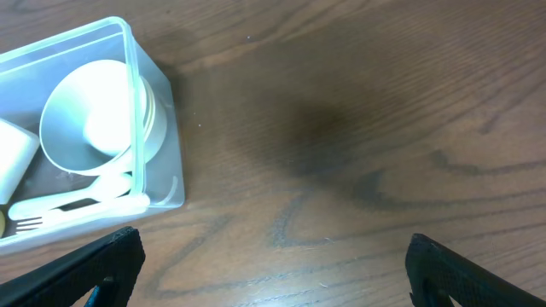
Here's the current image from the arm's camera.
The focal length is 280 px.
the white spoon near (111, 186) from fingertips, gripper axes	17.7cm to the left, 8.9cm down and 18.8cm forward.
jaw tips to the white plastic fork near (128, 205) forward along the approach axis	10.5cm.
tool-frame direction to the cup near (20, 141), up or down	Down.
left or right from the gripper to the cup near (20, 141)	Left.
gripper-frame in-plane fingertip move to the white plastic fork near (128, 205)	11.1cm to the left and 5.5cm down.
